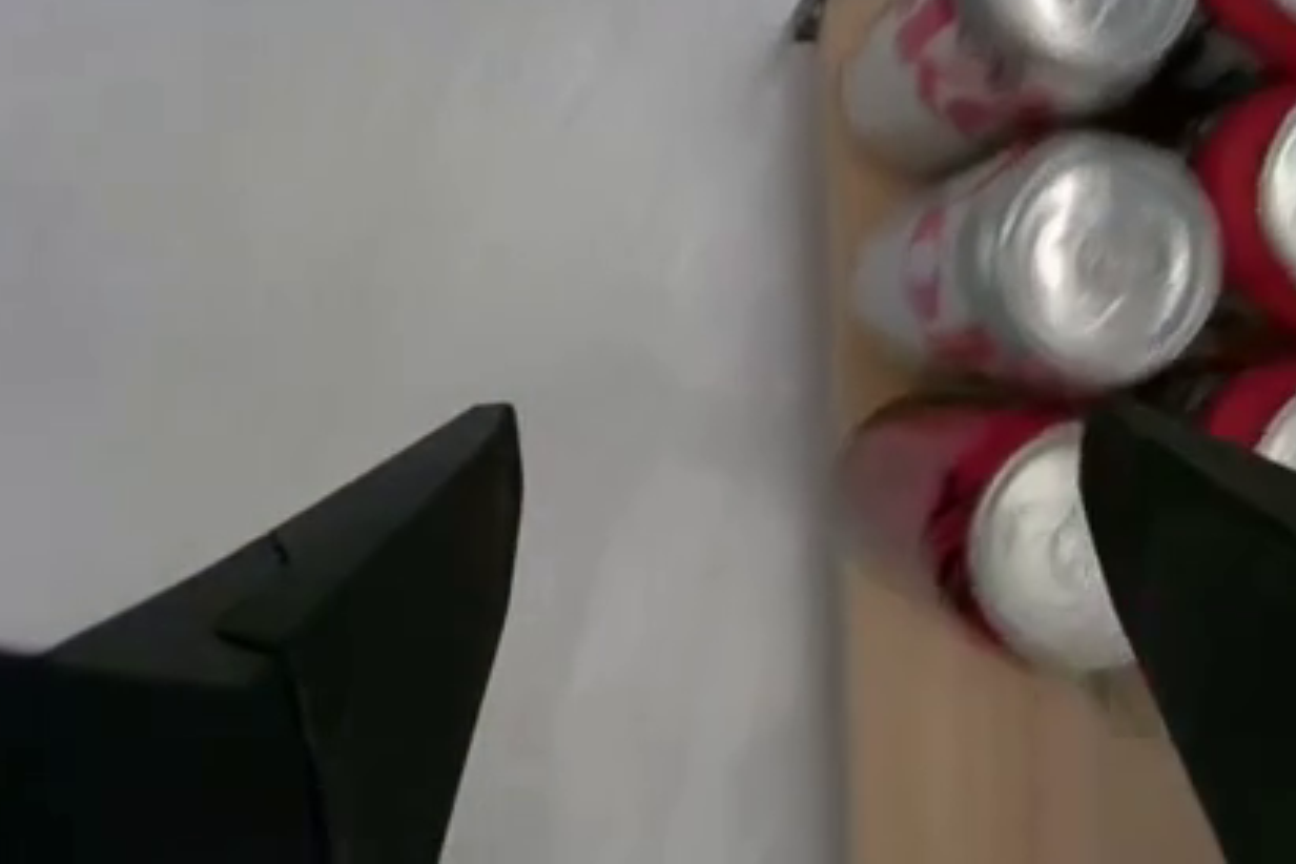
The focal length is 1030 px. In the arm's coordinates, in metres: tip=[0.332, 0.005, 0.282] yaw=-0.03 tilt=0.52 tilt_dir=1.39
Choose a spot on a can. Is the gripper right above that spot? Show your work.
Can: pixel (1032, 23)
Where the gripper would land: (666, 465)
Gap right in the picture ≈ 0.079 m
Gap up in the picture ≈ 0.105 m
Picture right, in the arm's axes = (cos(yaw), sin(yaw)) = (cos(-0.03), sin(-0.03)) = (1.000, -0.030)
Picture up, in the arm's axes = (-sin(yaw), cos(yaw)) = (0.030, 1.000)
Move = gap right × picture right + gap up × picture up = 0.079 × (1.000, -0.030) + 0.105 × (0.030, 1.000) = (0.082, 0.103) m
Target = tip + move = (0.332, 0.005) + (0.082, 0.103) = (0.414, 0.108) m
Distance to move = √(0.082² + 0.103²) = 0.132 m
Lined up (within 0.02 m)? 0.132 ≥ 0.02, so no
